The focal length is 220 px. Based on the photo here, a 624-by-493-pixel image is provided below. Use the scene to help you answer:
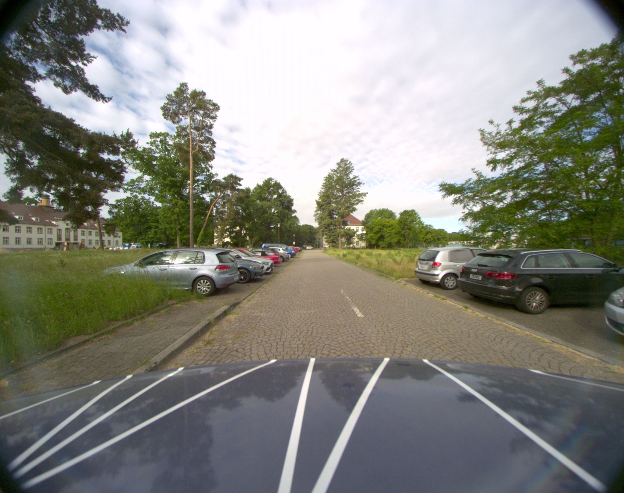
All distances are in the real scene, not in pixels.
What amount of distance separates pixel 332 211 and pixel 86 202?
2564 inches

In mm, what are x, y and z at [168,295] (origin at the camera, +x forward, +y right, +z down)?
(5712, -3783, 1204)

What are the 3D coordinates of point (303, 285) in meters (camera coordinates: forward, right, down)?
(9.11, -0.39, 1.53)

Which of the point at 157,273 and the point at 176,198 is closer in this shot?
the point at 157,273

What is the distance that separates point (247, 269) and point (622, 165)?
1413cm

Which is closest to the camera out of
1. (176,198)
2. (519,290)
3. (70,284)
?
(70,284)

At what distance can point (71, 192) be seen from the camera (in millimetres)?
8303

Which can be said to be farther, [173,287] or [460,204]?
[460,204]

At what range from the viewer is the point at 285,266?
1801cm

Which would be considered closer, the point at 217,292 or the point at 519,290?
the point at 519,290

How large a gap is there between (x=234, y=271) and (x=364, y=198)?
207 ft

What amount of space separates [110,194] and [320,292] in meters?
7.77

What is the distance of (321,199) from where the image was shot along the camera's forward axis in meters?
70.6

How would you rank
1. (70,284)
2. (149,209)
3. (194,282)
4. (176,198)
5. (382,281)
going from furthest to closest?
1. (149,209)
2. (176,198)
3. (382,281)
4. (194,282)
5. (70,284)

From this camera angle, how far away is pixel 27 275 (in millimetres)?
4481

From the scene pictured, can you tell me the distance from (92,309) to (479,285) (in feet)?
27.7

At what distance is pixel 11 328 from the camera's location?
9.92 ft

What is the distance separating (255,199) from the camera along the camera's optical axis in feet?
220

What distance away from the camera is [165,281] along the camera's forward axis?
6.42 m

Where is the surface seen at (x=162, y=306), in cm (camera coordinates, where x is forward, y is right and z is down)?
(517, -354, 135)

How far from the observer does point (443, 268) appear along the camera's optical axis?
7.52 meters

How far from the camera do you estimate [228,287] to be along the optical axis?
6.89m

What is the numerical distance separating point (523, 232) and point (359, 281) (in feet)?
22.0
